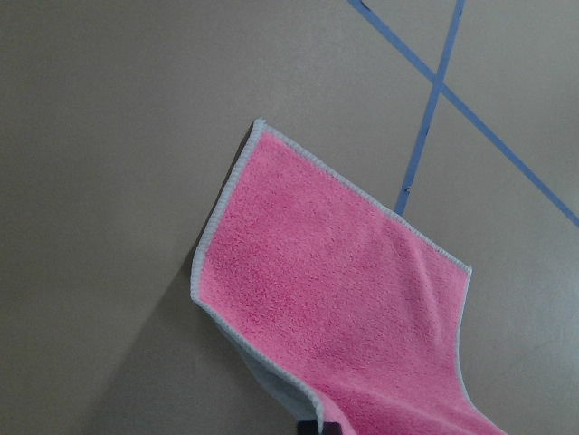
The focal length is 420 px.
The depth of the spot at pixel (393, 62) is 34.3 centimetres.
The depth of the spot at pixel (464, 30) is 39.9 centimetres.
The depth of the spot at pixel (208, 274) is 24.8 centimetres.
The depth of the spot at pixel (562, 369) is 47.0 centimetres.
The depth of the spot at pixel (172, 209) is 24.2 centimetres.
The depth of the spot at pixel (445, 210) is 37.1 centimetres.
